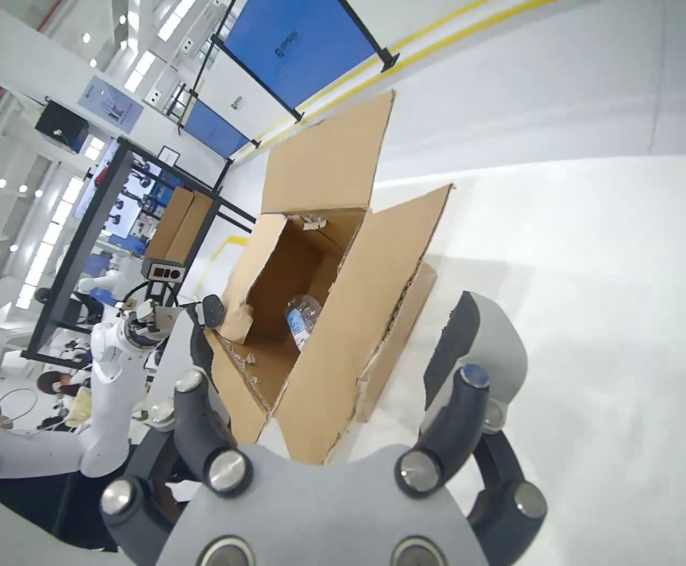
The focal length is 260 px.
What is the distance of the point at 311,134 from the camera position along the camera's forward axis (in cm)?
37.4

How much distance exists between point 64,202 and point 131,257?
143.8cm

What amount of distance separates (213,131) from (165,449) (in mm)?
4662

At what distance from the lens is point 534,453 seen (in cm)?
22.6

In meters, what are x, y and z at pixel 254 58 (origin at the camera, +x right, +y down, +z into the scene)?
(-0.820, -2.217, 2.422)

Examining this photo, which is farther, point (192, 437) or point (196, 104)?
point (196, 104)

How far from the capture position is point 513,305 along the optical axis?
0.28m

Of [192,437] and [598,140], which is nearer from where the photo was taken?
[192,437]

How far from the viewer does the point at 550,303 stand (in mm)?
259

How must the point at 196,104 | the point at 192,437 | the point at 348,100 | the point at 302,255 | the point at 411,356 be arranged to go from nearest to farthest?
the point at 192,437, the point at 411,356, the point at 302,255, the point at 348,100, the point at 196,104

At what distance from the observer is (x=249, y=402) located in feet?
0.95

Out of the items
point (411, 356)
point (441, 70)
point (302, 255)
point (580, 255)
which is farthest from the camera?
point (441, 70)

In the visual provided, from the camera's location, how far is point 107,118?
3.01 meters

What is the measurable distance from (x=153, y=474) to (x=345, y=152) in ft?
1.03

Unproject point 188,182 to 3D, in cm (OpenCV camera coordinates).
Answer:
(-53.0, -35.4, 90.3)

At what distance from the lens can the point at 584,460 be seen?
0.655 feet

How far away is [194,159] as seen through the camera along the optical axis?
377.7 cm

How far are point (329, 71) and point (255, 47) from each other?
0.74m

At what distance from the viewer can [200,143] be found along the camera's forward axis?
3823mm

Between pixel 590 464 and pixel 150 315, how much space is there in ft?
1.77

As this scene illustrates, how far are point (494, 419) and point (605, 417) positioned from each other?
228mm

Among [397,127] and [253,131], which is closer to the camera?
[397,127]

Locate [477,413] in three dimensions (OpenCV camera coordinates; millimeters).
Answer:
(36, 34, 66)
